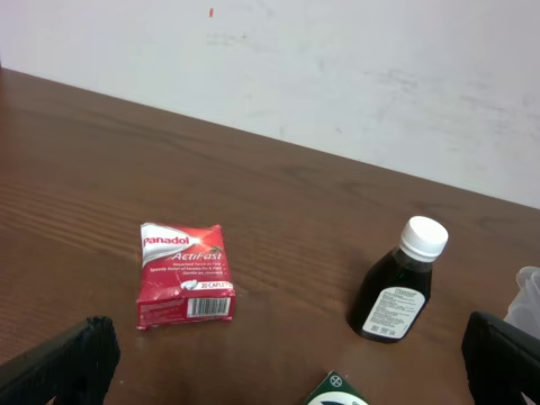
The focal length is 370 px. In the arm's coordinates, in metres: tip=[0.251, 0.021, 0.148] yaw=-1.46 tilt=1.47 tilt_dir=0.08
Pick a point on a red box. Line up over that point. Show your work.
Red box: at (186, 276)
Spot straight below the gripper: below the picture
Error right in the picture ≈ -0.042 m
Error up in the picture ≈ 0.139 m
Picture right, in the arm's axes = (cos(yaw), sin(yaw)) = (cos(-1.46), sin(-1.46)) = (0.111, -0.994)
Picture up, in the arm's axes = (-sin(yaw), cos(yaw)) = (0.994, 0.111)
Move = error right * picture right + error up * picture up = -0.042 * (0.111, -0.994) + 0.139 * (0.994, 0.111) = (0.134, 0.057) m
New position = tip + move = (0.251, 0.021) + (0.134, 0.057) = (0.385, 0.078) m
Length of the move = sqrt(0.134^2 + 0.057^2) = 0.146 m
Lined up to begin with (within 0.02 m)? 0.146 >= 0.02, so no
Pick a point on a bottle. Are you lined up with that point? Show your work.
Bottle: at (403, 280)
Spot straight below the gripper: below the picture
Error right in the picture ≈ 0.116 m
Error up in the picture ≈ 0.136 m
Picture right, in the arm's axes = (cos(yaw), sin(yaw)) = (cos(-1.46), sin(-1.46)) = (0.111, -0.994)
Picture up, in the arm's axes = (-sin(yaw), cos(yaw)) = (0.994, 0.111)
Move = error right * picture right + error up * picture up = 0.116 * (0.111, -0.994) + 0.136 * (0.994, 0.111) = (0.148, -0.100) m
New position = tip + move = (0.251, 0.021) + (0.148, -0.100) = (0.399, -0.079) m
Length of the move = sqrt(0.148^2 + (-0.100)^2) = 0.179 m
Lined up (within 0.02 m)? 0.179 >= 0.02, so no
